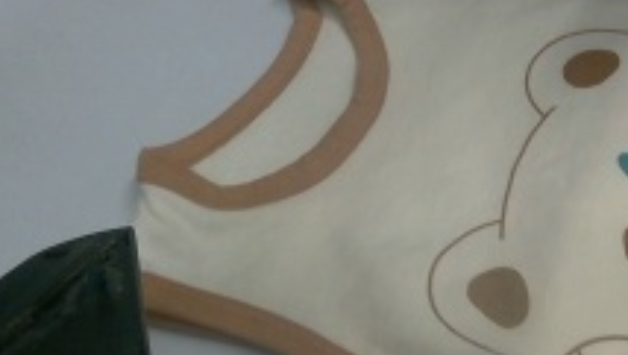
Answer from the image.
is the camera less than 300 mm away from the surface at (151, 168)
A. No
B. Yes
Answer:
B
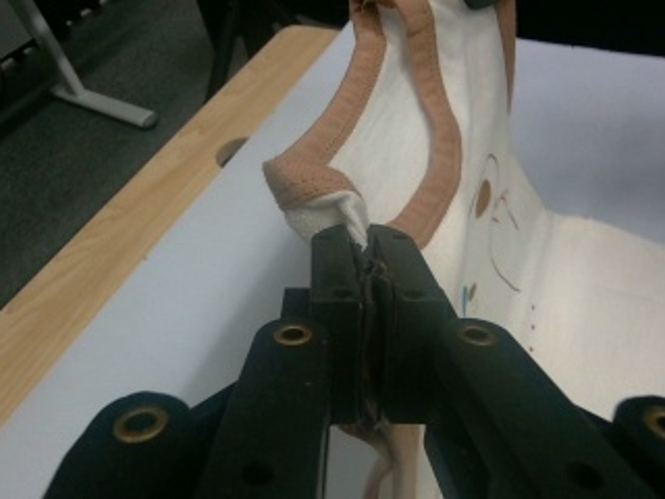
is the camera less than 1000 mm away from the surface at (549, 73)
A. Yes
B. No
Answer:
A
